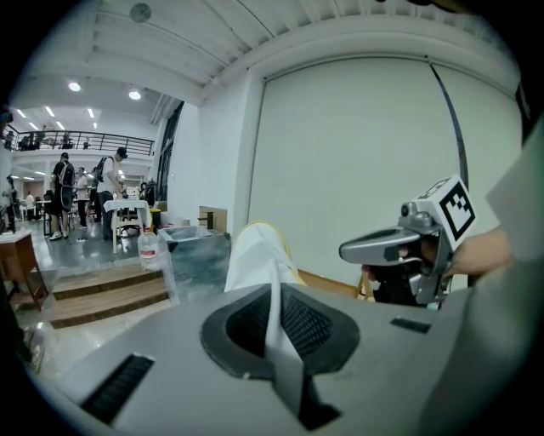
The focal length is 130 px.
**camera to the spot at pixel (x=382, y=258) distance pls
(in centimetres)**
12.8 centimetres.

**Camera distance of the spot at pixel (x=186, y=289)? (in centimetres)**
79.8 centimetres.

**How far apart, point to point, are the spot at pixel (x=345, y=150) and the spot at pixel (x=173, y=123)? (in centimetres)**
603.2 centimetres.

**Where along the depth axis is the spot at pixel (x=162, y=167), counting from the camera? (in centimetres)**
382.5 centimetres.

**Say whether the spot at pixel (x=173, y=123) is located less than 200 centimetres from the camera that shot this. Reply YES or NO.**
NO.

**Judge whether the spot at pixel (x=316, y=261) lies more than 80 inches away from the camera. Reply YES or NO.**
NO.

